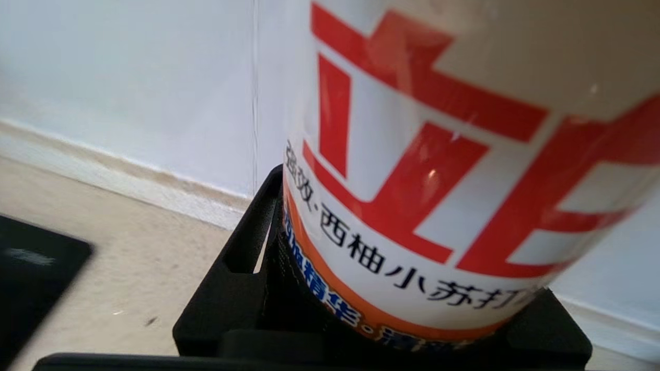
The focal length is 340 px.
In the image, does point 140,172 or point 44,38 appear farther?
point 140,172

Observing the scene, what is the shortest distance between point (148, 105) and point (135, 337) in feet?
0.625

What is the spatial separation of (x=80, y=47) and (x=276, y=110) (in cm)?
15.4

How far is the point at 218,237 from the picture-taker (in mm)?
338

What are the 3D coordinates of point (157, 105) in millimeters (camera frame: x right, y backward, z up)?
(-143, -281, 66)

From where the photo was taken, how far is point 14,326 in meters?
0.256

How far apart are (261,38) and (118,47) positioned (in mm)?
115

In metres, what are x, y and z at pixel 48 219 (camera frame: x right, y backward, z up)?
(-0.260, -0.310, -0.031)

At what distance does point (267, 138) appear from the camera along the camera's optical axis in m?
0.280

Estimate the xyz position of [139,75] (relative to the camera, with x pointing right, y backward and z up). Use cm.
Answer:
(-14.7, -26.2, 8.5)

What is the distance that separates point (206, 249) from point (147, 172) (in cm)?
9.7

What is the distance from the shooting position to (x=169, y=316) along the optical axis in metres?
0.284

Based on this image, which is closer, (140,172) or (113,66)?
(113,66)

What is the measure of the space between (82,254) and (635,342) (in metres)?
0.539

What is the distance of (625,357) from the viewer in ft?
1.141

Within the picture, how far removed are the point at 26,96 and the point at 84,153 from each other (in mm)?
64

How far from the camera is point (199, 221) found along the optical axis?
345 mm

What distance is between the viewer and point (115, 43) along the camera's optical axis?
0.244m

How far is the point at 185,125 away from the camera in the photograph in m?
0.291

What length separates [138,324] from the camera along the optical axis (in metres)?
0.276

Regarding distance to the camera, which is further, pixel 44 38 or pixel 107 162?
pixel 107 162
